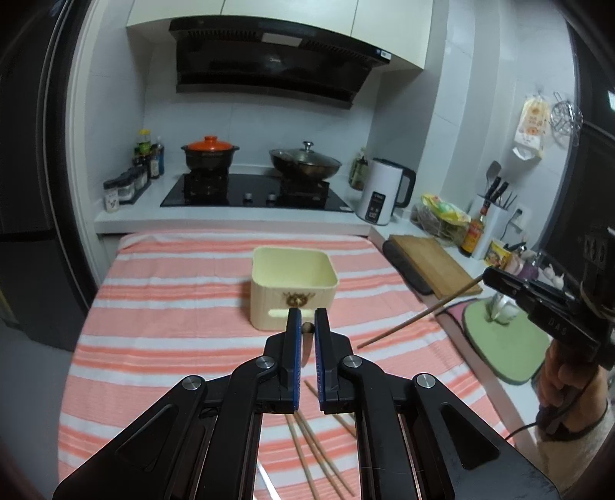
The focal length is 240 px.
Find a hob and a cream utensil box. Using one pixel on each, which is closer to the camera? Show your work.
Hob: at (254, 196), depth ≈ 91.0 cm
Cream utensil box: at (294, 277), depth ≈ 54.7 cm
Comparison: 54.7 < 91.0
Answer: cream utensil box
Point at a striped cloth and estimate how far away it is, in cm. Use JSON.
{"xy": [162, 308], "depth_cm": 44.3}
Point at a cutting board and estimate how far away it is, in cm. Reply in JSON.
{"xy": [431, 265], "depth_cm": 65.3}
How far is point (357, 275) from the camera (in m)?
0.678
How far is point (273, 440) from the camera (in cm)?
27.8
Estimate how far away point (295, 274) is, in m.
0.544
